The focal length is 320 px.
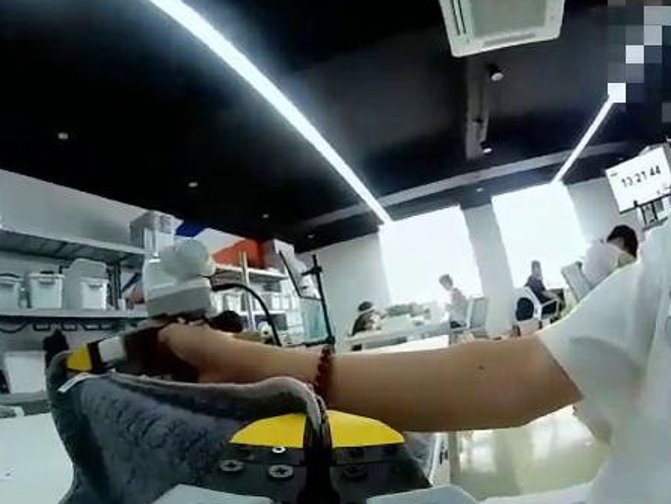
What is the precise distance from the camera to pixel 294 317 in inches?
201.42

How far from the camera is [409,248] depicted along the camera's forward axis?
6.10 metres

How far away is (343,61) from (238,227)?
10.384 ft

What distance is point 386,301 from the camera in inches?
235.51

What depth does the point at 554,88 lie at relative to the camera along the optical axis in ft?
9.12

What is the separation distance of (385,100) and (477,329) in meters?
2.79

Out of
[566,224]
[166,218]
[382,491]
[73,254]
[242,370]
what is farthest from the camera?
[566,224]

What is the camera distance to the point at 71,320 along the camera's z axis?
81.63 inches

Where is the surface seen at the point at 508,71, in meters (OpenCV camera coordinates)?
(1.846, -1.902, 2.583)

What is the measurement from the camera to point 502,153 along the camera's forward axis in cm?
436.9

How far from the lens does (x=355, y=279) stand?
20.482 ft

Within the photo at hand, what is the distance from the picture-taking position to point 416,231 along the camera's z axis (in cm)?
611.0

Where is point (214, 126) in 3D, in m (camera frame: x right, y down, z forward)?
(-1.110, -1.203, 2.678)

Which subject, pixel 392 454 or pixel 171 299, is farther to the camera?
pixel 171 299

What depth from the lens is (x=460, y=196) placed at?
568.9 cm

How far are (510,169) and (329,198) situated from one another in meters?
3.14

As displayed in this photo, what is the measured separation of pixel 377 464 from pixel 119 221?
374.6 centimetres

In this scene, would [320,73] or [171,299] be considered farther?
[320,73]

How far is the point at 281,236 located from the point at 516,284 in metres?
4.47

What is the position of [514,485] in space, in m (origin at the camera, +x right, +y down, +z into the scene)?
(1.045, 1.265, 1.204)

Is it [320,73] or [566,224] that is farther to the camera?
[566,224]

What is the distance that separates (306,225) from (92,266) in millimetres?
4014

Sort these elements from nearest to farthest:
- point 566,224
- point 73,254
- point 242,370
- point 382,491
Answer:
point 382,491 → point 242,370 → point 73,254 → point 566,224
